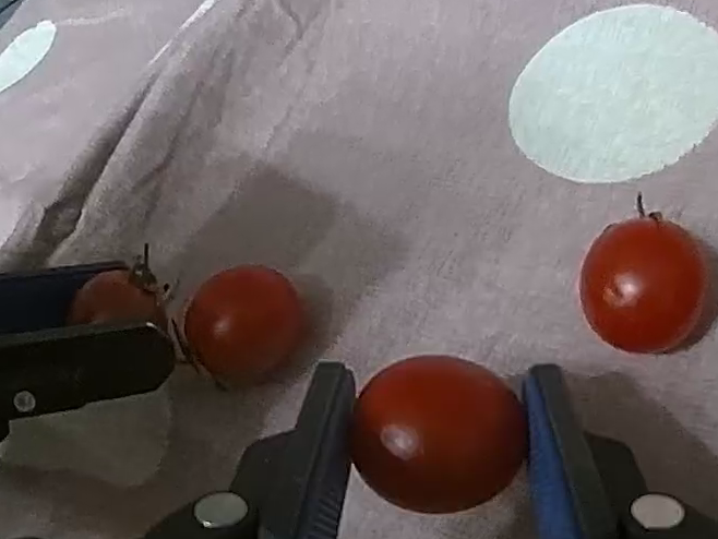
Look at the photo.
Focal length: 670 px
Let me check the distance from the round red tomato near 644,274 to the smooth red tomato near 438,431. around 5.3cm
Tell me if the round red tomato near 644,274 would slide into a 1.3cm opening without touching the sides. Answer yes or no. no
hey which is further back, the round red tomato near 644,274 or the smooth red tomato near 438,431 the round red tomato
